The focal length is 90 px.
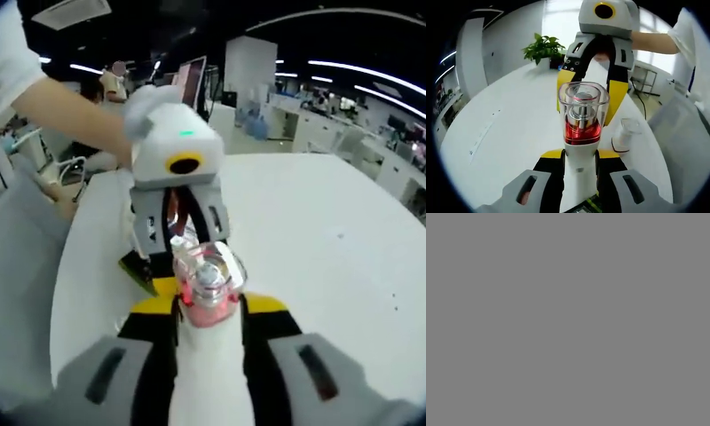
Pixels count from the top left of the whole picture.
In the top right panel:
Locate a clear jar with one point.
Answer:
(625, 133)

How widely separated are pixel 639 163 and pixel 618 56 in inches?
9.07

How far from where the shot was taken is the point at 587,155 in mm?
99

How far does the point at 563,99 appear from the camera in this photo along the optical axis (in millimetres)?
76

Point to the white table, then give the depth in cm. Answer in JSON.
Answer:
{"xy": [515, 133], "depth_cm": 22.7}

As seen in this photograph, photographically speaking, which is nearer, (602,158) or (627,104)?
(602,158)

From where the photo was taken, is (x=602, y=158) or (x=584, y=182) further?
(x=584, y=182)

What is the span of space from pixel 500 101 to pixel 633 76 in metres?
2.507

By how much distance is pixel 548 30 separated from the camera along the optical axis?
1.512 metres

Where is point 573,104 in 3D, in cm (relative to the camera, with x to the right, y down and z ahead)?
(-0.2, -0.4, 7.2)

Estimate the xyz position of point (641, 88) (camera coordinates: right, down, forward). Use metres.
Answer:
(1.802, -0.596, 2.119)

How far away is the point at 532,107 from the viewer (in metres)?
0.332

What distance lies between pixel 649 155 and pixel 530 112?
1.319ft

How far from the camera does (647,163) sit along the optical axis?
15.6 centimetres

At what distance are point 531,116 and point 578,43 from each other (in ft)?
0.876

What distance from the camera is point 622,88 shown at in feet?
0.282

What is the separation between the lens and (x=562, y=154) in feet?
0.312

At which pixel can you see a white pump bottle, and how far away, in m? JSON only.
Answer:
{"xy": [582, 133], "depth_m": 0.081}

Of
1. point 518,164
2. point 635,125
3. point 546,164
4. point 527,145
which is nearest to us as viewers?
point 546,164

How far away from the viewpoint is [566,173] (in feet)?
0.517
